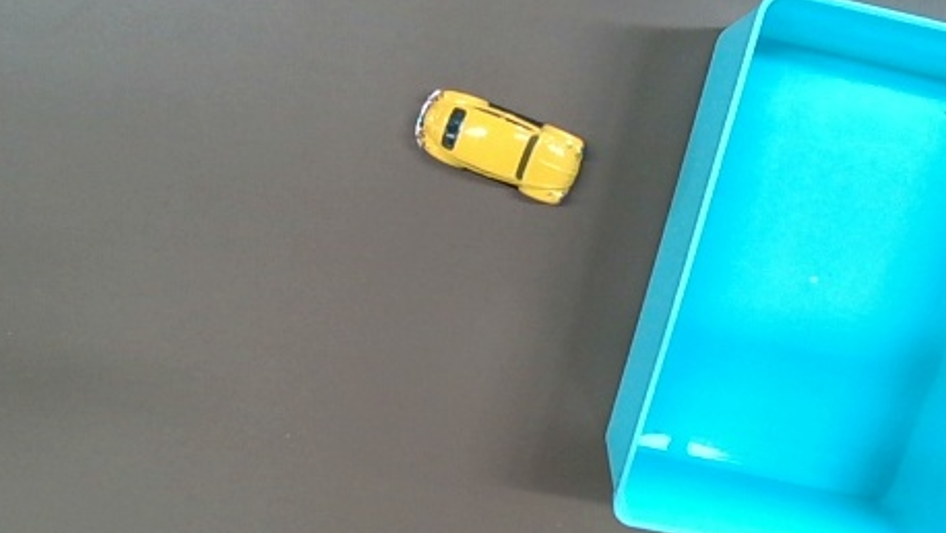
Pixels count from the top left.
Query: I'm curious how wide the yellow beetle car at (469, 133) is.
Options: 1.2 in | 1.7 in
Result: 1.7 in
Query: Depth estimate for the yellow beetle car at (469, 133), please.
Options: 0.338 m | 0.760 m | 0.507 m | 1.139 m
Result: 0.507 m
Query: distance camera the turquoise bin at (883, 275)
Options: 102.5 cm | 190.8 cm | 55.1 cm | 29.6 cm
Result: 55.1 cm
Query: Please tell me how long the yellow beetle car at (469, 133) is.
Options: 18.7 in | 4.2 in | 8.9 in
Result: 4.2 in
